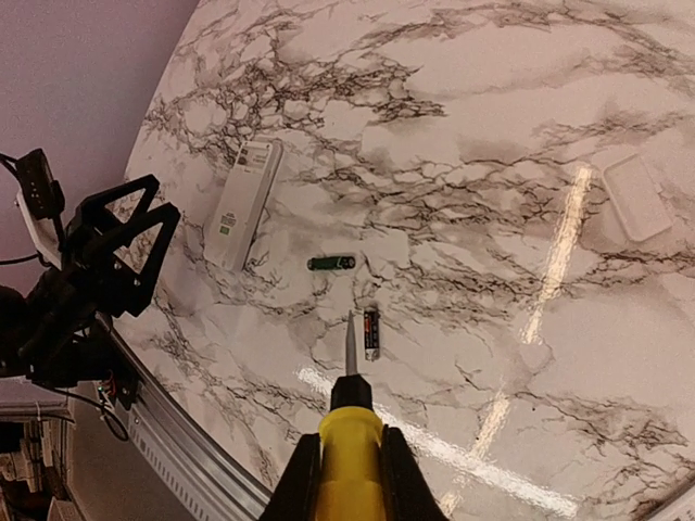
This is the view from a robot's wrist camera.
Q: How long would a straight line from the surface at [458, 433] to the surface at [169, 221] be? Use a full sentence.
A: Measured in 3D, the distance from the surface at [458, 433] to the surface at [169, 221] is 265mm.
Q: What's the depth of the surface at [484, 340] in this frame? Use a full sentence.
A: The image puts the surface at [484, 340] at a depth of 242mm.
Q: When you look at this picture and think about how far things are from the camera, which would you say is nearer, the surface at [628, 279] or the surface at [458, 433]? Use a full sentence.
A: Measured from the camera, the closer of the surface at [628, 279] and the surface at [458, 433] is the surface at [628, 279].
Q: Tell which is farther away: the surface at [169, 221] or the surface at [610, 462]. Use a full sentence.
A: Of the pair the surface at [169, 221] and the surface at [610, 462], the one farther out is the surface at [169, 221].
